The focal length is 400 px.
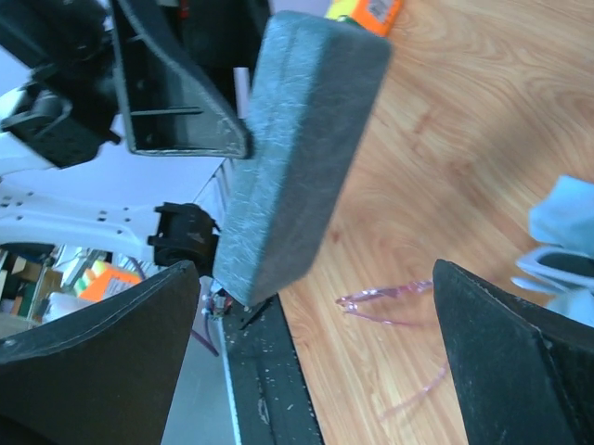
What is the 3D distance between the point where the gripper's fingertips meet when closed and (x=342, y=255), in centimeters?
32.8

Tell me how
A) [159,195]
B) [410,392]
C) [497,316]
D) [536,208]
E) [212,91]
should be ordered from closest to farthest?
1. [497,316]
2. [212,91]
3. [536,208]
4. [410,392]
5. [159,195]

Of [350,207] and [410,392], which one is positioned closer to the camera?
[410,392]

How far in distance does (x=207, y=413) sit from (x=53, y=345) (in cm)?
54.4

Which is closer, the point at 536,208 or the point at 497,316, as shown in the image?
the point at 497,316

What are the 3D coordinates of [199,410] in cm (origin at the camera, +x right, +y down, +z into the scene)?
(-13.8, 26.8, 57.3)

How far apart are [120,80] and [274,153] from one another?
102mm

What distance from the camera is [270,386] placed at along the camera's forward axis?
47.6 cm

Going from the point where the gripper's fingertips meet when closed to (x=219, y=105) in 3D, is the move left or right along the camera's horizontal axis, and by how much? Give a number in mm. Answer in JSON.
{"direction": "left", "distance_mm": 39}

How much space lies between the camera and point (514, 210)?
32.8cm

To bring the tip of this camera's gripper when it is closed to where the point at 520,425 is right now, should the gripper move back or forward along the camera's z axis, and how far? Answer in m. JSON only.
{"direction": "back", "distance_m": 0.068}

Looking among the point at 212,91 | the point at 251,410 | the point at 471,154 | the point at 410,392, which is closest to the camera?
the point at 212,91

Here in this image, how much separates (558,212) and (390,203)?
7.15 inches

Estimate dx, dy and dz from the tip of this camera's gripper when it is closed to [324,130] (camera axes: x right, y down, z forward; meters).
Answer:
(0.012, -0.062, 0.042)

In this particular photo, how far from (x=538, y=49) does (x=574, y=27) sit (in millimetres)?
31

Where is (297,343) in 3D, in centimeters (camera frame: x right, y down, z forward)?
(0.2, 14.4, 47.4)

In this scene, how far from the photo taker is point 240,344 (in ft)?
1.810

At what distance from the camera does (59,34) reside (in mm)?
268

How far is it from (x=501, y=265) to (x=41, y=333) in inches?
12.74

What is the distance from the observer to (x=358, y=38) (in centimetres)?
17.3

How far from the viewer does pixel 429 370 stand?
0.335 meters

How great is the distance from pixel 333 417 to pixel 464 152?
295 mm

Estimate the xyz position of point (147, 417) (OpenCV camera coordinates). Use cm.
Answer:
(-3.8, 5.0, 10.4)

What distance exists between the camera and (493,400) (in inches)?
3.70

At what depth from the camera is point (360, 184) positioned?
49.4 cm

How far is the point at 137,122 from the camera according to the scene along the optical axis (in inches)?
8.96

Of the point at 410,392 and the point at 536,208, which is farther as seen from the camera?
the point at 410,392
